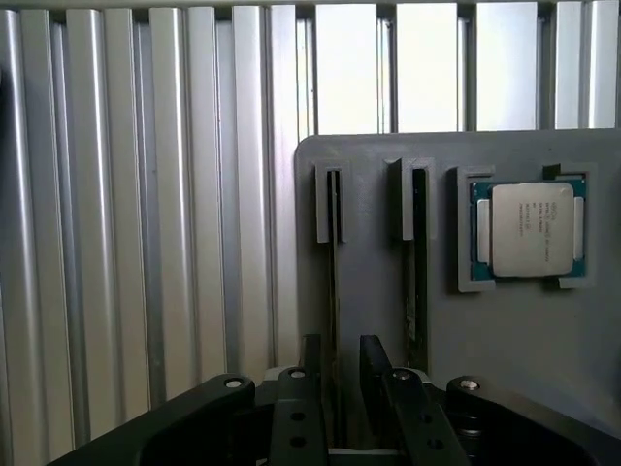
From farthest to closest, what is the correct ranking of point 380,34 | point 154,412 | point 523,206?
1. point 380,34
2. point 523,206
3. point 154,412

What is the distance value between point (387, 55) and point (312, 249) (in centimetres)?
10.4

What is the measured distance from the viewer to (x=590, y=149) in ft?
0.603

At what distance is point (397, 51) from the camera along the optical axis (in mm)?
188

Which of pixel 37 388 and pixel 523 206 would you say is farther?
pixel 37 388

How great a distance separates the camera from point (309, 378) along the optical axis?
0.107m

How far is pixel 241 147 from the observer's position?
19.1 centimetres

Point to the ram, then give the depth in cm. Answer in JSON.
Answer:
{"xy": [334, 312], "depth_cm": 18.3}

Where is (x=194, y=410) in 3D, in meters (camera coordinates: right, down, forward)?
(-0.026, 0.039, 0.087)

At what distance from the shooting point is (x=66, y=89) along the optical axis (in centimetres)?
19.0

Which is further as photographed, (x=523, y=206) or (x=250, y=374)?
(x=250, y=374)

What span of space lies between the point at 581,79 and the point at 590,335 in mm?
129

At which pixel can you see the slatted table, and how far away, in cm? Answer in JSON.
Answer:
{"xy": [146, 242], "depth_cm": 19.4}

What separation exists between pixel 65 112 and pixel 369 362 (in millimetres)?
188

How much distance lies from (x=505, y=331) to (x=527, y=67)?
13.2 centimetres

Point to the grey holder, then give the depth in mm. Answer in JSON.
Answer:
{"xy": [524, 350], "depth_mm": 188}

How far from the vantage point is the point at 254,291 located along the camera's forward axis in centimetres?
19.4

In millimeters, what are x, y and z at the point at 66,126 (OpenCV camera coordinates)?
(-122, -56, 190)

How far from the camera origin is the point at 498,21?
0.188m

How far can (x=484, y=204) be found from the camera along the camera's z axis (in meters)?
0.172
